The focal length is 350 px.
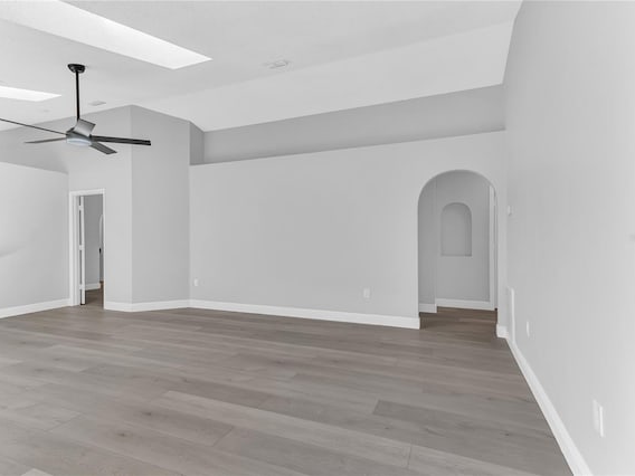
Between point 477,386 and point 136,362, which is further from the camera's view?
point 136,362

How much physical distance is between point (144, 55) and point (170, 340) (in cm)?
348

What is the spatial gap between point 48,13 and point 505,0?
428cm

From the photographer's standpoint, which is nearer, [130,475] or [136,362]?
[130,475]

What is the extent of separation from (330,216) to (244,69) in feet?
7.58

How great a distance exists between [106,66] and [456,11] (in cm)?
405

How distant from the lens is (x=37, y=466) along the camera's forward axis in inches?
72.9

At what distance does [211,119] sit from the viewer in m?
6.18

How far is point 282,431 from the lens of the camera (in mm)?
2202

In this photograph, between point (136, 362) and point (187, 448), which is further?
point (136, 362)

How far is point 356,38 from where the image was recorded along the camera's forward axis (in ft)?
12.4

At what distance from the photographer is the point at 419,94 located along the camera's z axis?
5.10 metres

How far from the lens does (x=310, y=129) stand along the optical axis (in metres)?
5.79

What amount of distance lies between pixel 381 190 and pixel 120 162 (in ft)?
14.5

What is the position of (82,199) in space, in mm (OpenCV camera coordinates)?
(-4489, -735, 6582)

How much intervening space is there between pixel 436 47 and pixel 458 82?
88cm

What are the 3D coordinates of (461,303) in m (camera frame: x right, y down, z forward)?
(2.54, 1.16, 6.22)

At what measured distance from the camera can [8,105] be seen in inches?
229

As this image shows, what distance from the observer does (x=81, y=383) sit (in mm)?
2949

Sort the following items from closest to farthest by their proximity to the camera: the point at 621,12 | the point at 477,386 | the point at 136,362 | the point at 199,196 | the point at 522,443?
the point at 621,12
the point at 522,443
the point at 477,386
the point at 136,362
the point at 199,196

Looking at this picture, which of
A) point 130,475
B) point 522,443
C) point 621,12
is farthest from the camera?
point 522,443

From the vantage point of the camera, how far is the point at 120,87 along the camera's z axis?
5.00 meters

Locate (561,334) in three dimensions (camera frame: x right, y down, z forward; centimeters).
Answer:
(145, 57, 210)
